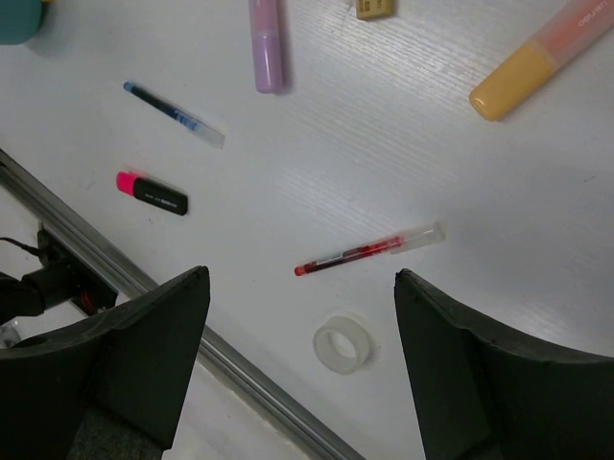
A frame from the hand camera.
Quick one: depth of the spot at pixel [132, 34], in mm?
385 mm
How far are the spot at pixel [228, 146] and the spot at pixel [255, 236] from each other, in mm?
92 mm
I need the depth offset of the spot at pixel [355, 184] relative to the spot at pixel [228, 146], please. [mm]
-57 mm
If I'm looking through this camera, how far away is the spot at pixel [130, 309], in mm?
98 mm
